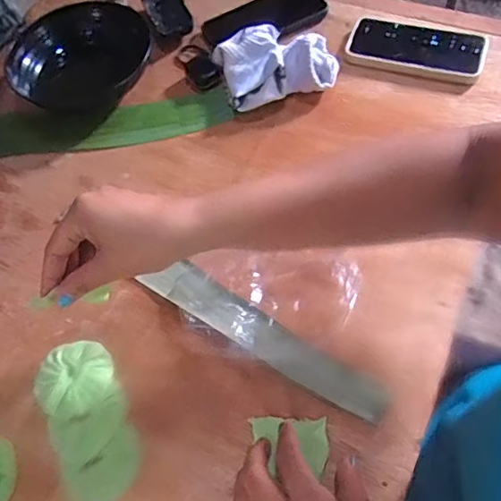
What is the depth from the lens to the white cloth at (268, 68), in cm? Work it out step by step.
Opposite edges: (226, 91), (337, 60)
True size across the view ≈ 14.5 cm
Size in pixels = sqrt((337 - 226)^2 + (91 - 60)^2) = 115 px
Focal length ≈ 500 px
Depth = focal length * true size / size in pixels = 500 * 14.5 / 115 = 63.0 cm
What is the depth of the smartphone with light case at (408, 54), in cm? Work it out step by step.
Opposite edges: (348, 37), (485, 62)
True size across the view ≈ 17.9 cm
Size in pixels = sqrt((485 - 348)^2 + (62 - 37)^2) = 139 px
Depth = focal length * true size / size in pixels = 500 * 17.9 / 139 = 64.4 cm
